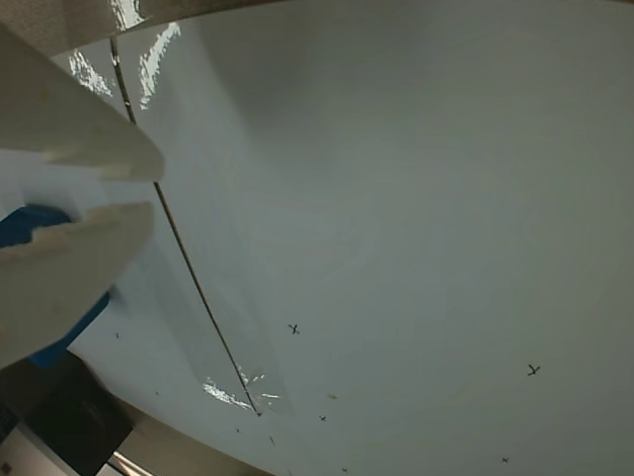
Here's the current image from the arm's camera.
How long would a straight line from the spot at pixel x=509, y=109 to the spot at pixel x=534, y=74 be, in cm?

roughly 1.0 cm

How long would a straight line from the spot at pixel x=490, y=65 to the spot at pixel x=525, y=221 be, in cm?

roughly 5.2 cm

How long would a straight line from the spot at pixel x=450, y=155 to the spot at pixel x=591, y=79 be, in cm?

roughly 3.8 cm

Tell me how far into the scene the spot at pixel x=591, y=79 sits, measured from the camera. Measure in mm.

roughly 68 mm

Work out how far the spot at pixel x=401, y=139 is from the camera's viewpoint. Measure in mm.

roughly 93 mm

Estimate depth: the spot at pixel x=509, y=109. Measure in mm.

roughly 78 mm

